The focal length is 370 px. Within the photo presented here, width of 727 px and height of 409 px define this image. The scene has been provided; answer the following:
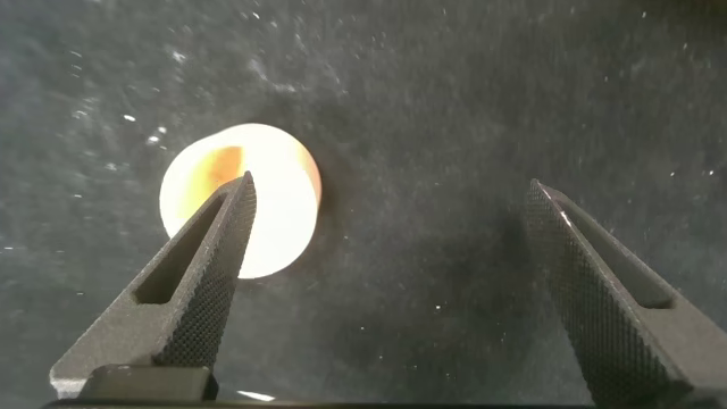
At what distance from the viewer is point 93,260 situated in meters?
0.178

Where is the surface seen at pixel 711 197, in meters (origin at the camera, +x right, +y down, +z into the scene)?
(0.166, -0.005, 0.173)

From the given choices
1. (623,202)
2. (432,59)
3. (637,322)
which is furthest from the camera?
(623,202)

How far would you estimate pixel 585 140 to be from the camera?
16.3 cm

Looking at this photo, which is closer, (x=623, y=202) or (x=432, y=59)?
(x=432, y=59)

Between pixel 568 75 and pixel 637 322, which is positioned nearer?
pixel 637 322

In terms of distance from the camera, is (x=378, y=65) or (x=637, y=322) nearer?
(x=637, y=322)

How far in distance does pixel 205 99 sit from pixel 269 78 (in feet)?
0.095

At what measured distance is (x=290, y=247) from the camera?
138 millimetres

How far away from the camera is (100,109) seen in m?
0.155

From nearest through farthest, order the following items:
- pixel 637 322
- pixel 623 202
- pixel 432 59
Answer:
pixel 637 322, pixel 432 59, pixel 623 202

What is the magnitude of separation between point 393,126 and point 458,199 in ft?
0.149

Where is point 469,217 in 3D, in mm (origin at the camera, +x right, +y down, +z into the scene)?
(51, 5, 174)

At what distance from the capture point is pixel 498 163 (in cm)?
16.6

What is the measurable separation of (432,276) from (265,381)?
11.0cm

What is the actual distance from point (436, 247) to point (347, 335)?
6.8 cm

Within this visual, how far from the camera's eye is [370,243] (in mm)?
178

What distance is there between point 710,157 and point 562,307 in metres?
0.132

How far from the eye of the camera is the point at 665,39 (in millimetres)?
150

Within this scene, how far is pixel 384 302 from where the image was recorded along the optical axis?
0.189 meters

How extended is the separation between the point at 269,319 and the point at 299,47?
0.433 ft

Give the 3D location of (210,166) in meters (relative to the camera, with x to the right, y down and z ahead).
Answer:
(-0.055, -0.015, 0.134)

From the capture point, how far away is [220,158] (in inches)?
5.22
